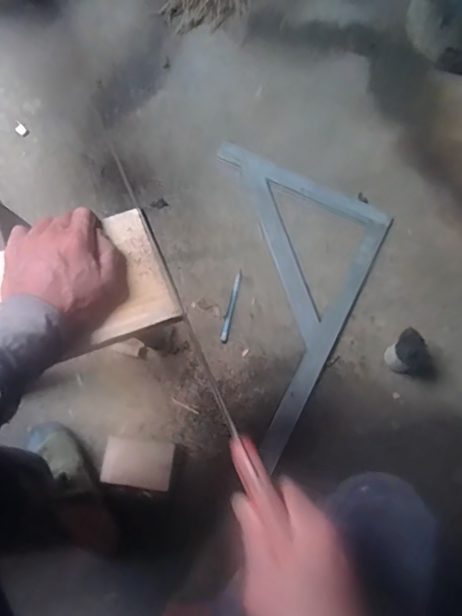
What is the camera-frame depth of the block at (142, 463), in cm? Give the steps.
Edges: (102, 458), (172, 469)
Physical size parallel to the image plane ~ 12.6 cm
Apparent size = sqrt((172 - 102)**2 + (469 - 458)**2) = 71 px
Focal length ~ 490 px
Distance = focal length * physical size / apparent size = 490 * 12.6 / 71 = 87.0 cm
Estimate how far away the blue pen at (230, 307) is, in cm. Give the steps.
Edges: (240, 270), (222, 344)
Physical size parallel to the image plane ~ 15.0 cm
Apparent size = sqrt((240 - 222)**2 + (344 - 270)**2) = 76 px
Distance = focal length * physical size / apparent size = 490 * 15.0 / 76 = 96.7 cm
